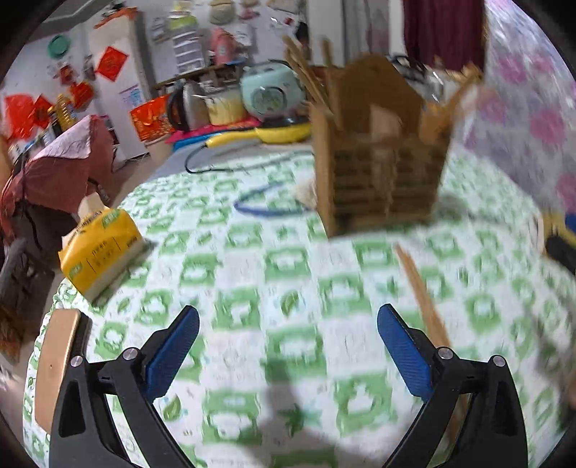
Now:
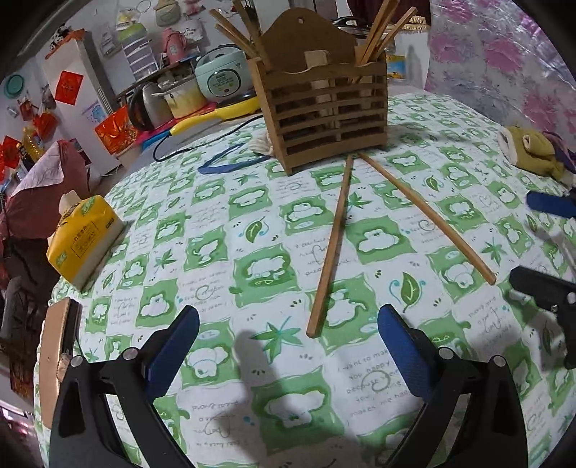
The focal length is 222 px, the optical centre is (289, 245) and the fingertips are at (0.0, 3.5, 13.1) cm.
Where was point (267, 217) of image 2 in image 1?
[304, 290]
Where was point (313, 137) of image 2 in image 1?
[363, 208]
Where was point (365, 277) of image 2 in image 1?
[387, 373]
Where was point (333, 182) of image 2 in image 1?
[373, 261]
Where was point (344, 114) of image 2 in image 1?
[397, 187]
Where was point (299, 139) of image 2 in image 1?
[349, 208]
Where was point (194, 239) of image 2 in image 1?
[225, 293]
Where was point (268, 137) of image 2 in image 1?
[313, 188]
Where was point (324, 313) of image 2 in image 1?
[345, 402]
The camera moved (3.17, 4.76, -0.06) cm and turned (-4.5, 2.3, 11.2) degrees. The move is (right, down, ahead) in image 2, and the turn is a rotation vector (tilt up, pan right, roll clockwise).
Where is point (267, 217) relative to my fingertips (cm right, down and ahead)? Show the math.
In image 1: (304, 290)
Lens distortion: small
Without the rotation = (304, 290) rotated by (4.5, -2.3, -11.2) degrees = (302, 269)
Parallax in y = 269 − 217 = 52 px
Pixels from centre = 269 − 245 = 24 px
Depth = (focal length × move down − pixels from centre × move ahead) ÷ parallax = (222 × 4.76 − 24 × (-0.06)) ÷ 52 = (1056.72 − (-1.44)) ÷ 52 = 1058.16 ÷ 52 = 20.3 cm
Right of the camera = (x − centre x) × depth ÷ focal length = (267 − 289) × 20.3 ÷ 222 = -2.0 cm
Down from the camera = (y − centre y) × depth ÷ focal length = (217 − 245) × 20.3 ÷ 222 = -2.6 cm
Offset = (right, down, depth) − fingertips = (-2.0, -2.6, 20.3) − (0.0, 3.5, 13.1) = (-2.0, -6.1, 7.2) cm
Between the fingers? no
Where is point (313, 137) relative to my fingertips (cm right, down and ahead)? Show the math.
In image 1: (363, 208)
Lens distortion: too large to triangulate
Depth by eye ≈ 22.0 cm
Right of the camera ≈ 2.6 cm
Down from the camera ≈ -11.7 cm
Offset = (right, down, depth) − fingertips = (2.6, -11.7, 22.0) − (0.0, 3.5, 13.1) = (2.6, -15.2, 8.9) cm
Between the fingers? no
